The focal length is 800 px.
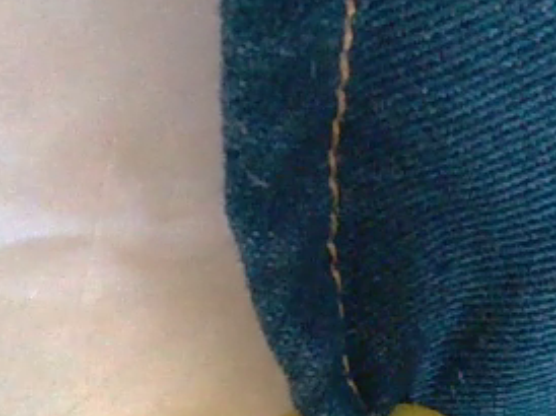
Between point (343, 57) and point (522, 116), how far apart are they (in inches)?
0.72

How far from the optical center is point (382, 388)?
0.09 metres

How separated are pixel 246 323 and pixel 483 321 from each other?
0.085ft

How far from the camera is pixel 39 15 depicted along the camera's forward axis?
0.07m

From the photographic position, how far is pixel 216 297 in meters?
0.09

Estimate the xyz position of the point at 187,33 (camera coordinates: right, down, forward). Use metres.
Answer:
(-0.008, -0.015, 0.071)

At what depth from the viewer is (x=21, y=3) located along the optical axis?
0.216 feet

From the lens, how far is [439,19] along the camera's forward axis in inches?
2.79

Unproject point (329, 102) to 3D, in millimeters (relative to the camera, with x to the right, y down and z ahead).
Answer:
(5, -10, 75)

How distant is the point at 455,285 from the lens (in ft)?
0.28

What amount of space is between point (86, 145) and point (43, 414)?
3.0 centimetres

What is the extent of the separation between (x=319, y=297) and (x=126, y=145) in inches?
0.94

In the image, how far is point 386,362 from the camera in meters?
0.09

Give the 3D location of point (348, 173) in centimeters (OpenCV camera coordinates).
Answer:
(0.7, -0.3, 7.9)

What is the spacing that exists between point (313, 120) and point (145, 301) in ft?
0.08

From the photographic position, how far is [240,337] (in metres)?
0.09

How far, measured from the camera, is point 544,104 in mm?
75
